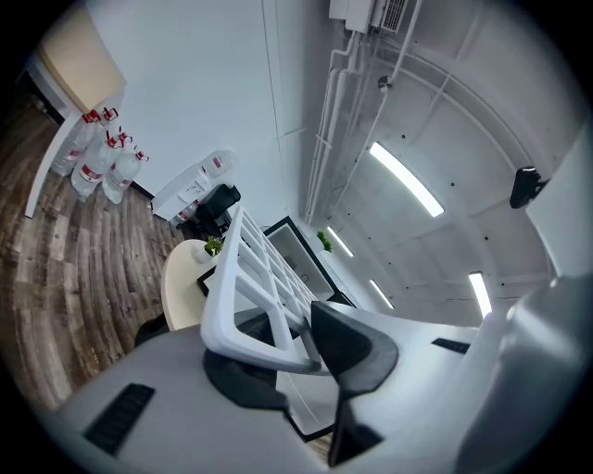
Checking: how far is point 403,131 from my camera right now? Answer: 167.2 centimetres.
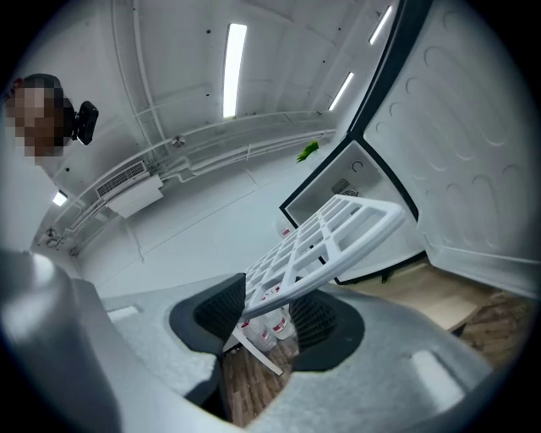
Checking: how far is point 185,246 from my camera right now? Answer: 196.9 centimetres.
